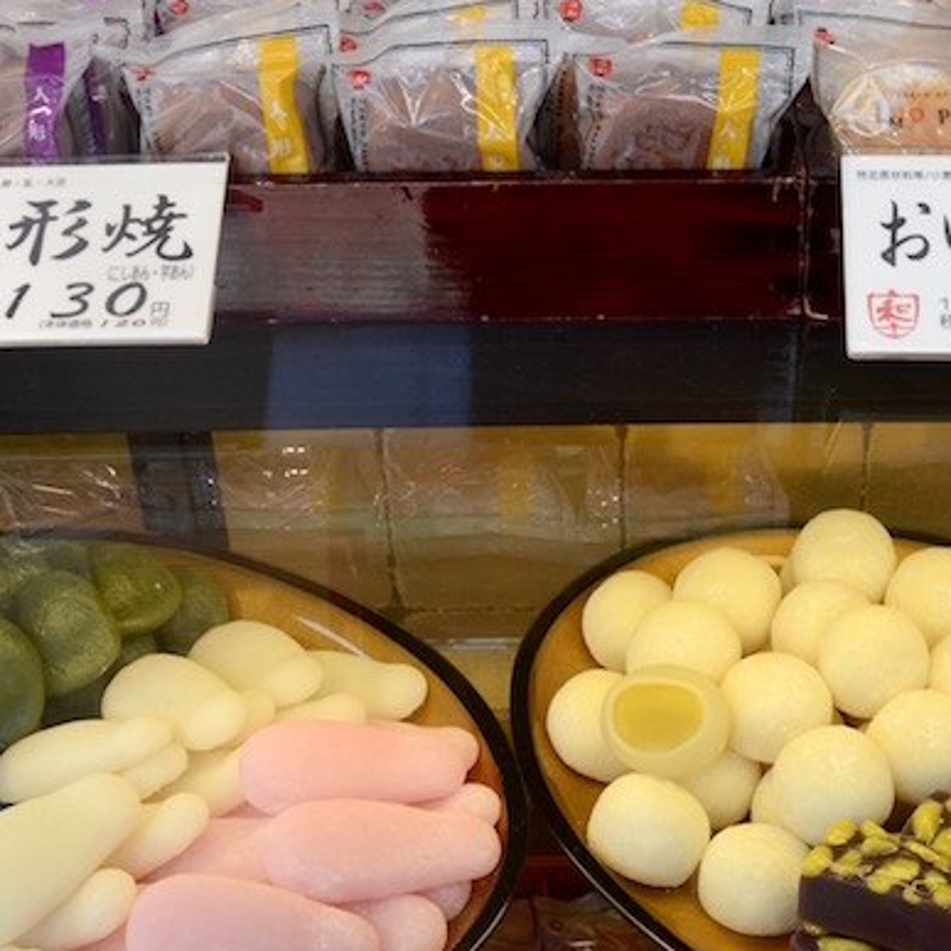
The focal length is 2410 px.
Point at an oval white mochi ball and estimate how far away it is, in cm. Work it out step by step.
Position in the image: (826, 782)
Endpoints: (753, 807), (885, 765)
Apparent span = sqrt((885 - 753)^2 + (807 - 765)^2) = 139 px
Actual span: about 4.3 cm
Depth = focal length * actual span / apparent span = 2410 * 4.3 / 139 = 74.6 cm
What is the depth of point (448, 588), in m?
0.86
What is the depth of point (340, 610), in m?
0.83
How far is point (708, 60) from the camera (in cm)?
71.8
